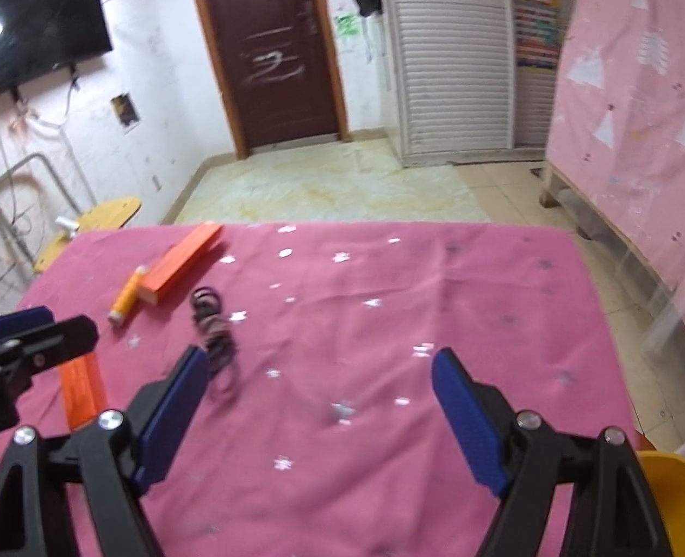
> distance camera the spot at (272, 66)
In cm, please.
Roughly 200.6 centimetres.
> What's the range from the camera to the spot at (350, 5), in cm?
That's 168.4 centimetres.
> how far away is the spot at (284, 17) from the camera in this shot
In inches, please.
Its depth is about 69.6 inches.
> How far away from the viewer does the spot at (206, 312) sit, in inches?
That's 8.2 inches.
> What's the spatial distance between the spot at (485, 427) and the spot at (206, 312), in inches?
It's about 7.3 inches.
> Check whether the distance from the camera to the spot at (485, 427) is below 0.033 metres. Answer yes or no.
No.
